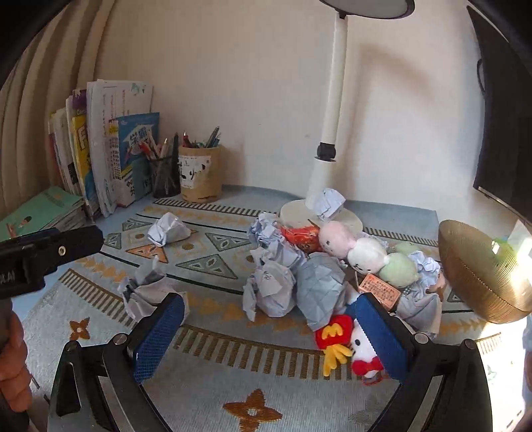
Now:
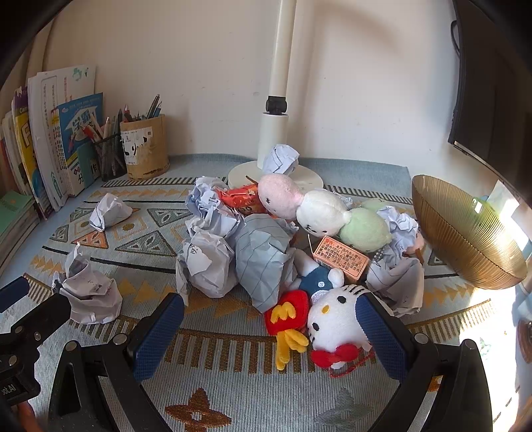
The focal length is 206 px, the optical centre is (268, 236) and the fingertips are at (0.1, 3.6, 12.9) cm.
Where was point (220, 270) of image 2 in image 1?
[286, 294]
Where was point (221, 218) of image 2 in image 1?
[283, 251]
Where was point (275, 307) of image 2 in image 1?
[326, 327]
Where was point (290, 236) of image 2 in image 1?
[343, 272]
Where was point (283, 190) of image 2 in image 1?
[341, 235]
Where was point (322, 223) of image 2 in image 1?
[368, 263]
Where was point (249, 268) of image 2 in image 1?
[310, 294]
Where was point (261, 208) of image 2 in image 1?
[316, 246]
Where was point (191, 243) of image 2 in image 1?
[265, 271]
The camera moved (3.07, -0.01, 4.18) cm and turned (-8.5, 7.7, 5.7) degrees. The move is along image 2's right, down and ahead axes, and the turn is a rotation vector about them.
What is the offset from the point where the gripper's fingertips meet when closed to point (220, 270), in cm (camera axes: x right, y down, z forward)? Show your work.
Match in image 1: (286, 294)
Lens distortion: small
Corrected for the turn = (286, 294) rotated by (8.5, -7.7, -5.7) degrees = (262, 261)
Parallax in x = 262 - 220 = 42 px
Pixels from centre = 262 - 268 = -6 px
Depth = (focal length * move right - pixels from centre * move ahead) / parallax = (206 * 3.07 - (-6) * 4.18) / 42 = (632.42 - (-25.08)) / 42 = 657.5 / 42 = 15.7 cm
Right of the camera ≈ -3.8 cm
Down from the camera ≈ 2.7 cm
From the fingertips = (right, down, depth) - fingertips = (-3.8, 2.7, 15.7) - (0.1, 3.6, 12.9) = (-3.9, -0.9, 2.8) cm
Would closing now pinch that exact spot? no
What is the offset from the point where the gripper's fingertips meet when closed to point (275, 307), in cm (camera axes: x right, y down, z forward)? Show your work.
Match in image 1: (326, 327)
Lens distortion: too large to triangulate
Estimated depth ≈ 14.7 cm
Right of the camera ≈ 0.5 cm
Down from the camera ≈ 5.3 cm
From the fingertips = (right, down, depth) - fingertips = (0.5, 5.3, 14.7) - (0.1, 3.6, 12.9) = (0.4, 1.7, 1.8) cm
Would closing now pinch that exact spot? no
